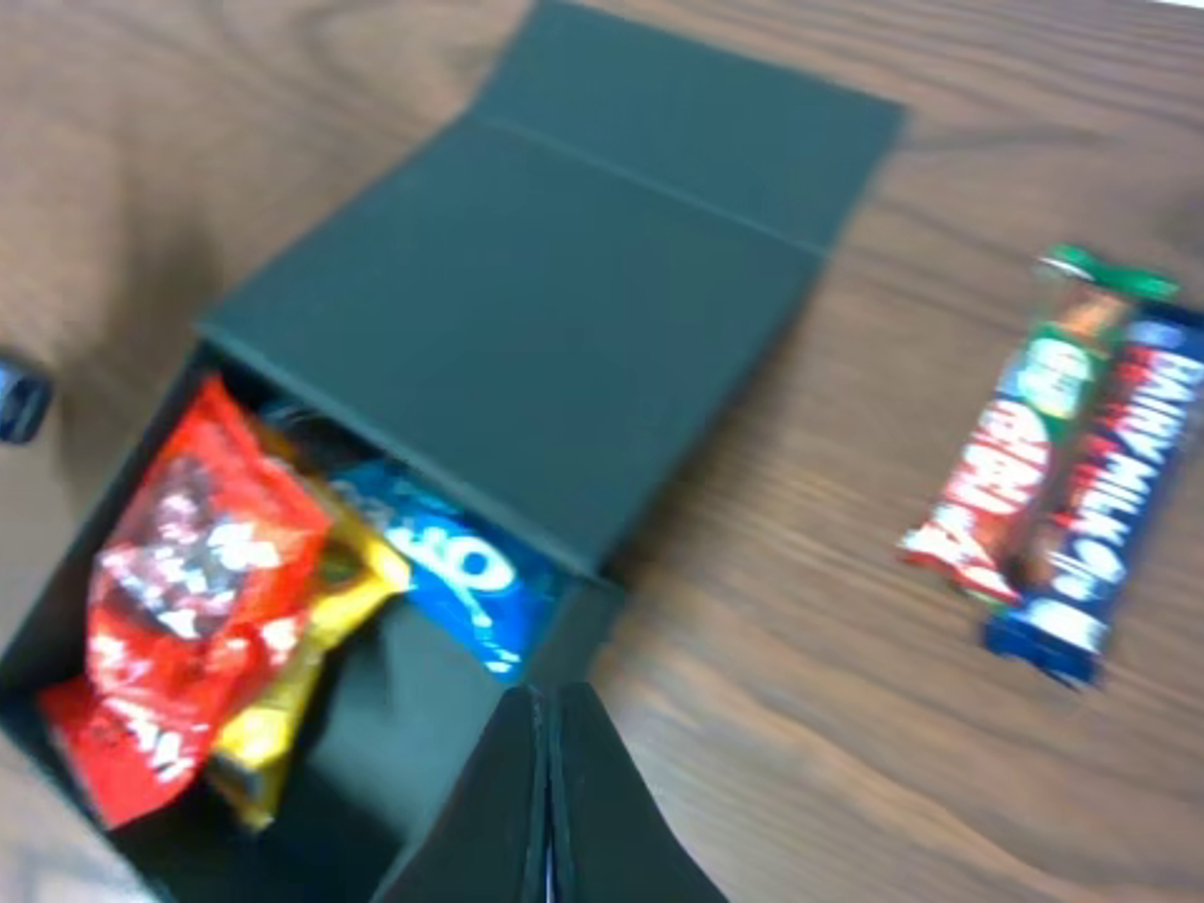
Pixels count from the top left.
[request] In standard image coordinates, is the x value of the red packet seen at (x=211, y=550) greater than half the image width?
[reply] no
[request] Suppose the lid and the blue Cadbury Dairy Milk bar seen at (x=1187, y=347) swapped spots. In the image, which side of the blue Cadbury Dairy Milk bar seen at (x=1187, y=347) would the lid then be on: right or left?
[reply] right
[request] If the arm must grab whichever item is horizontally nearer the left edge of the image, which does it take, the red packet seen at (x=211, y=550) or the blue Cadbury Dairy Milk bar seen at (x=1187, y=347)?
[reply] the red packet
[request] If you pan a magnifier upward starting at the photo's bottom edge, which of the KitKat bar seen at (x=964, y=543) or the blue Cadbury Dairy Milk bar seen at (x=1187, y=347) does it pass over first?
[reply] the KitKat bar
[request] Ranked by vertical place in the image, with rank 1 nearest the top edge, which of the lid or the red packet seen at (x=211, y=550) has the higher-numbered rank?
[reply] the red packet
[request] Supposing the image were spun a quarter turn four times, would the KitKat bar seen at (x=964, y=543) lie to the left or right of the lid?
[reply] right
